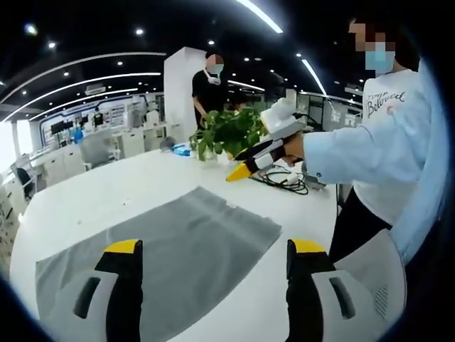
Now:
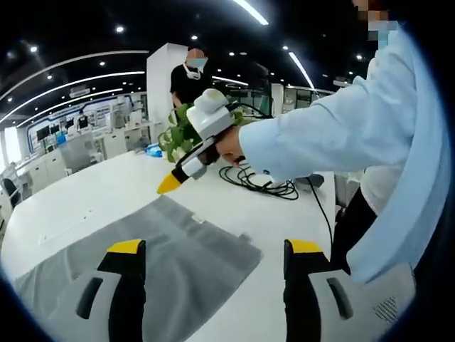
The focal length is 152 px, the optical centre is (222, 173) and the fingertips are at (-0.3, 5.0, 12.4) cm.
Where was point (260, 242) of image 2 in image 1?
[280, 222]
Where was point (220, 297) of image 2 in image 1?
[250, 260]
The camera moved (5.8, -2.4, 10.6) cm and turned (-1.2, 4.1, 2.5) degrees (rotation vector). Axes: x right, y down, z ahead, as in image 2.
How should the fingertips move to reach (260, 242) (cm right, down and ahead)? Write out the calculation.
Same point in image 1: (280, 222)
Lens distortion: small
With the camera's turn undone = (280, 222) rotated by (1.2, -4.1, -2.5) degrees = (269, 215)
Disparity in y = 215 - 242 = -27 px
Pixels from centre = 215 - 173 = 42 px
Depth = (focal length * move down - pixels from centre * move ahead) / disparity = (152 * (-2.4) - 42 * 10.6) / (-27) = (-364.8 - 445.2) / (-27) = -810 / (-27) = 30.0 cm
Right of the camera ≈ 8.5 cm
Down from the camera ≈ 15.0 cm
Offset = (right, down, depth) - fingertips = (8.5, 15.0, 30.0) - (-0.3, 5.0, 12.4) = (8.8, 10.0, 17.6) cm
Would closing now pinch that exact spot? no
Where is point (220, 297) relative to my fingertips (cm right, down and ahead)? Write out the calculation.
Same point in image 1: (250, 260)
Lens distortion: too large to triangulate
Depth ≈ 18.5 cm
Right of the camera ≈ -0.3 cm
Down from the camera ≈ 20.1 cm
Offset = (right, down, depth) - fingertips = (-0.3, 20.1, 18.5) - (-0.3, 5.0, 12.4) = (0.0, 15.1, 6.1) cm
Would closing now pinch that exact spot? no
